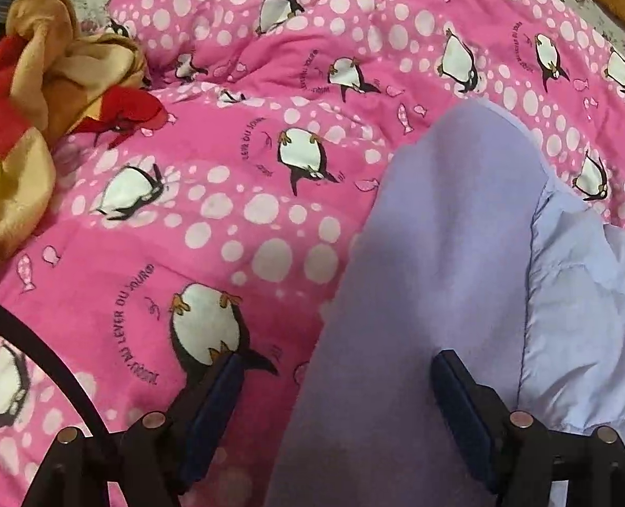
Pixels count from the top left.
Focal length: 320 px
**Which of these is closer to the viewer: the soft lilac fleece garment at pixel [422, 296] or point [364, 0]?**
The soft lilac fleece garment at pixel [422, 296].

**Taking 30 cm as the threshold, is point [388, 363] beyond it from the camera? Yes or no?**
No.

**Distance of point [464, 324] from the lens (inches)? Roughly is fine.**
5 in.

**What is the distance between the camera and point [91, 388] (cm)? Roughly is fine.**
10 cm.

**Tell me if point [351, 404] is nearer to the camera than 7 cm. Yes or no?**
No.

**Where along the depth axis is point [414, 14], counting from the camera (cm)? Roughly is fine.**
21 cm.

